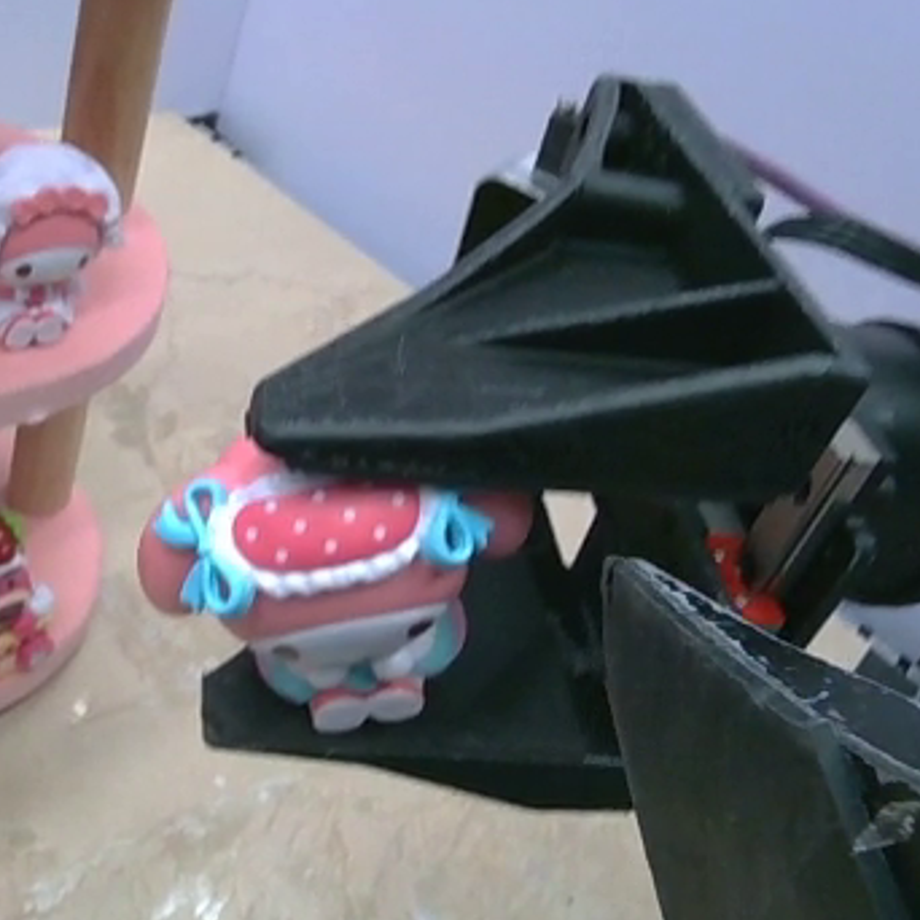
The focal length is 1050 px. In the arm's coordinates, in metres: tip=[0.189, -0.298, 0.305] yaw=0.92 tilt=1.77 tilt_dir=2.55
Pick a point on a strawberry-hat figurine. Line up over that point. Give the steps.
Strawberry-hat figurine: pixel (321, 574)
Where the gripper would land: (292, 590)
Gap right in the picture ≈ 0.002 m
Gap up in the picture ≈ -0.003 m
Picture right, in the arm's axes = (cos(yaw), sin(yaw)) = (cos(0.92), sin(0.92)) = (0.606, 0.796)
Picture up, in the arm's axes = (-sin(yaw), cos(yaw)) = (-0.796, 0.606)
Move = gap right × picture right + gap up × picture up = 0.002 × (0.606, 0.796) + (-0.003) × (-0.796, 0.606) = (0.004, 0.000) m
New position = tip + move = (0.189, -0.298) + (0.004, 0.000) = (0.193, -0.298) m
Length of the move = √(0.004² + 0.000²) = 0.004 m
Lined up before moving (within 0.02 m)? 0.004 < 0.02, so yes
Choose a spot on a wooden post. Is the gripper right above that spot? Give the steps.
Wooden post: pixel (114, 63)
Where the gripper would land: (292, 590)
Gap right in the picture ≈ -0.065 m
Gap up in the picture ≈ 0.254 m
Picture right, in the arm's axes = (cos(yaw), sin(yaw)) = (cos(0.92), sin(0.92)) = (0.606, 0.796)
Picture up, in the arm's axes = (-sin(yaw), cos(yaw)) = (-0.796, 0.606)
Move = gap right × picture right + gap up × picture up = -0.065 × (0.606, 0.796) + 0.254 × (-0.796, 0.606) = (-0.242, 0.102) m
New position = tip + move = (0.189, -0.298) + (-0.242, 0.102) = (-0.053, -0.196) m
Length of the move = √((-0.242)² + 0.102²) = 0.263 m
Lined up (within 0.02 m)? 0.263 ≥ 0.02, so no
